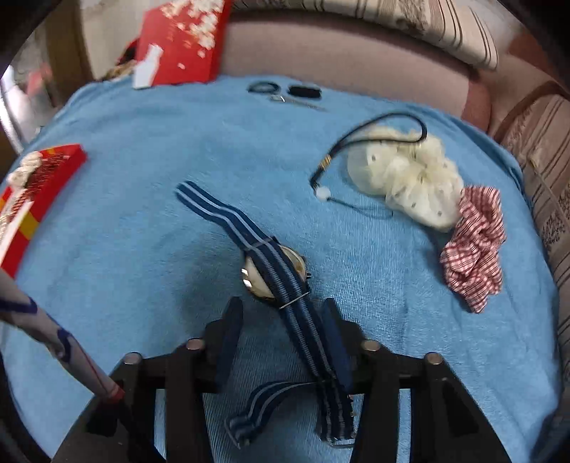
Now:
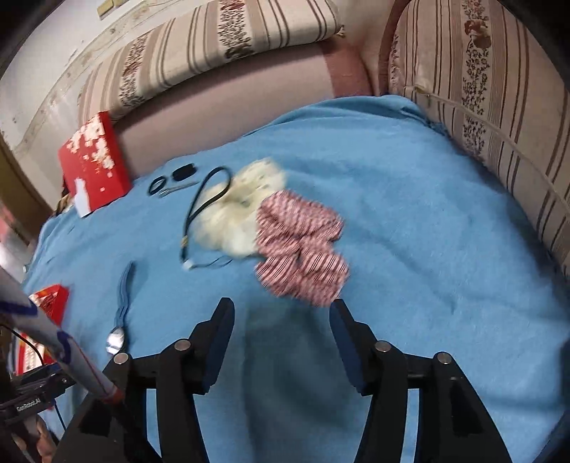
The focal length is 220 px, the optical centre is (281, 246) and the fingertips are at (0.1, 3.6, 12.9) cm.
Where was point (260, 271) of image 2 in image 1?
[450, 252]
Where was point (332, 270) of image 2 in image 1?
[496, 283]
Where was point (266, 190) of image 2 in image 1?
[446, 170]
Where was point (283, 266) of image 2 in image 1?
[473, 259]
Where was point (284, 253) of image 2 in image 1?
[481, 248]
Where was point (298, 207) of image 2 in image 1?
[500, 213]
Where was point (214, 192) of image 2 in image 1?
[392, 135]
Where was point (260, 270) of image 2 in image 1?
[451, 252]
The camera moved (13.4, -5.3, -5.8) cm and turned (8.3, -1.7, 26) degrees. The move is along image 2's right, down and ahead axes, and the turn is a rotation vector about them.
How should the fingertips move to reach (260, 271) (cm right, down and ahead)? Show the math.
Same point in image 1: (450, 252)
Lens distortion: too large to triangulate
Depth by eye ≈ 17.7 cm
Right of the camera = (x − centre x) × depth / focal length = (260 − 281) × 17.7 / 220 = -1.7 cm
Down from the camera = (y − centre y) × depth / focal length = (271 − 246) × 17.7 / 220 = 2.0 cm
From the fingertips = (right, down, depth) − fingertips = (-1.7, 2.0, 17.7) − (0.1, 3.6, 12.9) = (-1.8, -1.6, 4.8) cm
If I closed now, would that point be between the fingertips? no
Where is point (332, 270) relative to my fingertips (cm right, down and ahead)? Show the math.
Same point in image 1: (496, 283)
Lens distortion: too large to triangulate
Depth by eye ≈ 16.1 cm
Right of the camera = (x − centre x) × depth / focal length = (332 − 281) × 16.1 / 220 = 3.7 cm
Down from the camera = (y − centre y) × depth / focal length = (270 − 246) × 16.1 / 220 = 1.8 cm
From the fingertips = (right, down, depth) − fingertips = (3.7, 1.8, 16.1) − (0.1, 3.6, 12.9) = (3.6, -1.8, 3.2) cm
If I closed now, would that point be between the fingertips? no
